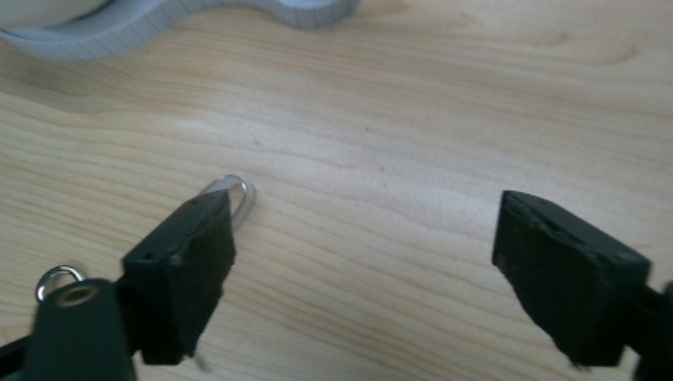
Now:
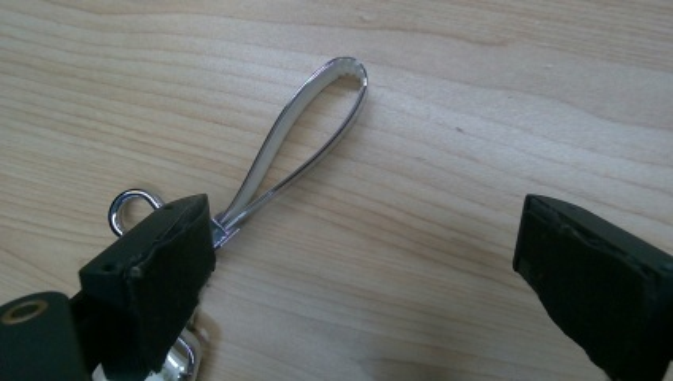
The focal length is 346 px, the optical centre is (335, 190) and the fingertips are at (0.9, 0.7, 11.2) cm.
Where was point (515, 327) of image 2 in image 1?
out of view
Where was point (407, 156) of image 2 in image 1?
[296, 241]
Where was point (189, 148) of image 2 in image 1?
[115, 233]
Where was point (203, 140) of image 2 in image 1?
[128, 227]
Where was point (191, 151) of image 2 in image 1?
[116, 236]
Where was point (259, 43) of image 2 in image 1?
[179, 156]
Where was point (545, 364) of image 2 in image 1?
out of view
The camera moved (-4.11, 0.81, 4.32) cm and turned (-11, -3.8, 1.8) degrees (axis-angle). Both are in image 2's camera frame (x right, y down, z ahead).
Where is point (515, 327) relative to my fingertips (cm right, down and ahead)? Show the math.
In image 1: out of view, so can't triangulate
Depth by eye ≈ 12.4 cm
Right of the camera = (x − centre x) × depth ÷ focal length = (515 − 335) × 12.4 ÷ 346 = 6.5 cm
Down from the camera = (y − centre y) × depth ÷ focal length = (327 − 190) × 12.4 ÷ 346 = 4.9 cm
Offset = (right, down, depth) − fingertips = (6.5, 4.9, 12.4) − (0.9, 0.7, 11.2) = (5.6, 4.2, 1.2) cm
Between the fingers? no
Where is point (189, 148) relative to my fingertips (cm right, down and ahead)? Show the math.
In image 1: (115, 233)
Lens distortion: small
Without the rotation = (115, 233) rotated by (11, 3.8, -1.8) degrees = (148, 172)
Shift in x = 148 − 189 = -41 px
Pixels from centre = 148 − 335 = -187 px
Depth = (focal length × move right − pixels from centre × move ahead) ÷ shift = (346 × (-4.11) − (-187) × 4.32) ÷ (-41) = (-1422.06 − (-807.84)) ÷ (-41) = -614.22 ÷ (-41) = 15.0 cm
Right of the camera = (x − centre x) × depth ÷ focal length = (189 − 335) × 15.0 ÷ 346 = -6.3 cm
Down from the camera = (y − centre y) × depth ÷ focal length = (148 − 190) × 15.0 ÷ 346 = -1.8 cm
Offset = (right, down, depth) − fingertips = (-6.3, -1.8, 15.0) − (0.9, 0.7, 11.2) = (-7.2, -2.5, 3.8) cm
Between the fingers? no
